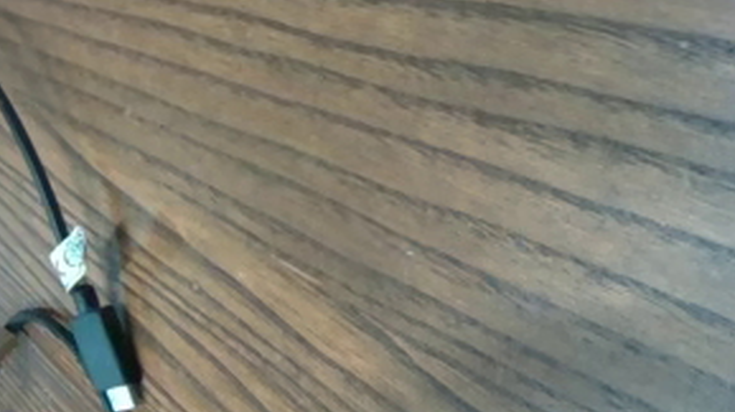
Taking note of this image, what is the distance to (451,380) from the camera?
0.465 feet

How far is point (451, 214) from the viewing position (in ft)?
0.45

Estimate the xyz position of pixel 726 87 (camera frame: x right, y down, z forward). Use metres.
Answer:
(0.046, -0.015, 0.105)

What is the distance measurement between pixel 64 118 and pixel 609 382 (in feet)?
0.55

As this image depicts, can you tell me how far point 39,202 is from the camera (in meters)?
0.24

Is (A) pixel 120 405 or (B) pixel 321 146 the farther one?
(A) pixel 120 405

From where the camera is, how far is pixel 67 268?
21.0 centimetres

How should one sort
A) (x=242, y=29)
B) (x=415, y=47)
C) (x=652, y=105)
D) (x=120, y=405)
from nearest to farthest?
(x=652, y=105)
(x=415, y=47)
(x=242, y=29)
(x=120, y=405)

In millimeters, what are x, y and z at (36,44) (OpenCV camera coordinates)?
(-91, -45, 235)

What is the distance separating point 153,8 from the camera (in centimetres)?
19.3

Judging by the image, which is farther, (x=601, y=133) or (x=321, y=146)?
(x=321, y=146)

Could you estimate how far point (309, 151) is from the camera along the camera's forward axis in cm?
16.1

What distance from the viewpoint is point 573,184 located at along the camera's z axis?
122mm

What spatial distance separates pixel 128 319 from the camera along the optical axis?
8.49 inches

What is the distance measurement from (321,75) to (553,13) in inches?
1.98

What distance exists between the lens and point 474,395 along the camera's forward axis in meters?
0.14

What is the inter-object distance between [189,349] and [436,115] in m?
0.09

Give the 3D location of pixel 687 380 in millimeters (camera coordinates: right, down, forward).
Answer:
(45, 24, 112)

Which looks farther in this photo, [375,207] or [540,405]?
[375,207]

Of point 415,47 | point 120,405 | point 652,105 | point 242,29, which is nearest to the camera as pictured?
point 652,105

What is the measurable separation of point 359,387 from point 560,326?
0.05 meters

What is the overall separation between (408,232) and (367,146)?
0.69 inches
